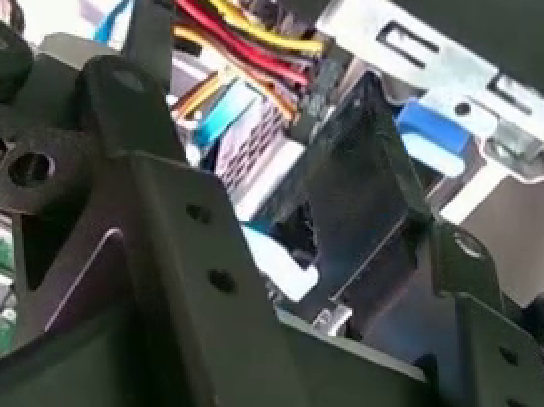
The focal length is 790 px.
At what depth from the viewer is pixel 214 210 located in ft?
0.299

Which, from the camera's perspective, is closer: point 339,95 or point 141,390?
point 141,390

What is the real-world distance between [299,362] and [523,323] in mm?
54

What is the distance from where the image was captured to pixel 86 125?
108mm

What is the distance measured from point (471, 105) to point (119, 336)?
0.109 meters

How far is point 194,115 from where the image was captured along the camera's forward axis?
26.9 centimetres

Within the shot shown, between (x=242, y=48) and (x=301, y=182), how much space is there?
0.037 metres

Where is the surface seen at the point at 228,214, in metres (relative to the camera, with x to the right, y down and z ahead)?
(-0.005, 0.001, 0.092)

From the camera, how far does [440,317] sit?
4.23 inches

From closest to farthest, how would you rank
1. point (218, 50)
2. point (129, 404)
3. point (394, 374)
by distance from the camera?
point (129, 404) → point (394, 374) → point (218, 50)

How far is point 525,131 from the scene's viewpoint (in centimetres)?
17.2

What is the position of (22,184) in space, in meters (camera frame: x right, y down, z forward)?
(-0.036, -0.003, 0.109)

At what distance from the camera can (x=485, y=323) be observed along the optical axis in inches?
4.10

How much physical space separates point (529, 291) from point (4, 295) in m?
0.250

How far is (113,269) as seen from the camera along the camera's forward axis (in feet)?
0.302

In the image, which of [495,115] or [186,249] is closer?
[186,249]

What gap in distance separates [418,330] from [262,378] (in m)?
0.043

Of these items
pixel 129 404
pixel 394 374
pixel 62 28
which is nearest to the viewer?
pixel 129 404

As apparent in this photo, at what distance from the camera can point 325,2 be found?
0.472 feet

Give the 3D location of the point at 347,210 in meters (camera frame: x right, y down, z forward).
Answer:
(0.014, 0.001, 0.149)

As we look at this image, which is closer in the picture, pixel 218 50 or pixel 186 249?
pixel 186 249

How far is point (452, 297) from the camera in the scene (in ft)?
0.359

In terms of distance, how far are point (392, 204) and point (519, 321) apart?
0.027 meters
